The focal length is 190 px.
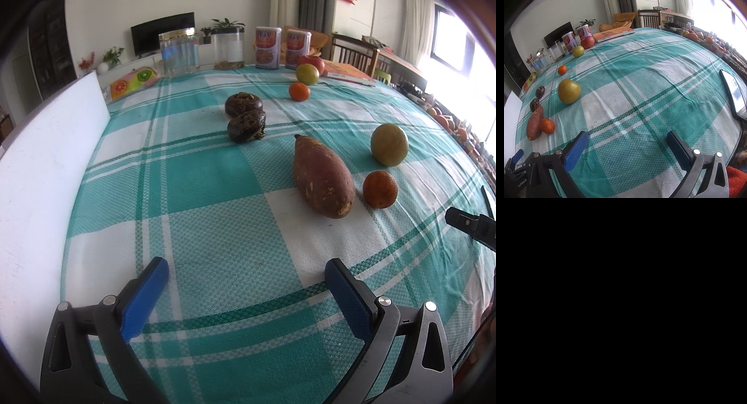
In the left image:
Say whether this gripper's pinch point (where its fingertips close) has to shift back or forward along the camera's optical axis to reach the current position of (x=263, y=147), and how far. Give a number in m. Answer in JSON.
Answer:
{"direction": "forward", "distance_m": 0.048}

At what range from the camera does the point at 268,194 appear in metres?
0.145

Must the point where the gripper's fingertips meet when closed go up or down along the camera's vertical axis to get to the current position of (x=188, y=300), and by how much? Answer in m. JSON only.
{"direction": "down", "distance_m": 0.020}

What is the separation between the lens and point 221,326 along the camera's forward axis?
0.298 feet

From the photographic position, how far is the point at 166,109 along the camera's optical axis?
0.800 ft

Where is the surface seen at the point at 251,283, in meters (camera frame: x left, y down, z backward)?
(-0.003, 0.045, -0.106)

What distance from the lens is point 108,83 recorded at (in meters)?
1.680

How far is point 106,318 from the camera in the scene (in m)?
0.051

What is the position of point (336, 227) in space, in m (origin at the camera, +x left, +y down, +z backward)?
(-0.066, 0.016, -0.126)

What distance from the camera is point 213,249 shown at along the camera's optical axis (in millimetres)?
119

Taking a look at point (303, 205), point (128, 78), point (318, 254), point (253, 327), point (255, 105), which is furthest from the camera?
point (128, 78)

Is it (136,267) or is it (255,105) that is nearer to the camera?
(136,267)

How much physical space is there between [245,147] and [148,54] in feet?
9.261

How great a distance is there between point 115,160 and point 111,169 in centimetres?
1.6

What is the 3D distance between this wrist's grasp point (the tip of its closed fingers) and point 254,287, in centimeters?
2.9

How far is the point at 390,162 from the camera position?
0.161 meters

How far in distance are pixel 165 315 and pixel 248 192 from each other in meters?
0.104

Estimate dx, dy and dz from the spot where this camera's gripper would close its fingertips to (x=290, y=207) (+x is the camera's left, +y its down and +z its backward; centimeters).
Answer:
(-3.3, -3.4, -0.7)

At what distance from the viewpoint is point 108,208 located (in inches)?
5.38

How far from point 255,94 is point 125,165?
0.223 m

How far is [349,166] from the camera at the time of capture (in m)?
0.168

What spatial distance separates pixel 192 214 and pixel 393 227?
0.536 ft

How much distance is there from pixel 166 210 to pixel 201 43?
0.452 m

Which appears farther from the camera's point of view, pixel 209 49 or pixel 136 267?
pixel 209 49

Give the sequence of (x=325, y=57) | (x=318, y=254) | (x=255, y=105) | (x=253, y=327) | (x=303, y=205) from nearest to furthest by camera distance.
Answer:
(x=253, y=327), (x=318, y=254), (x=303, y=205), (x=255, y=105), (x=325, y=57)

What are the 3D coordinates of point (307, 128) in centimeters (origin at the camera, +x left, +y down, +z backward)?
(-7.2, -9.1, -20.4)

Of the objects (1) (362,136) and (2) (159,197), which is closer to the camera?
(2) (159,197)
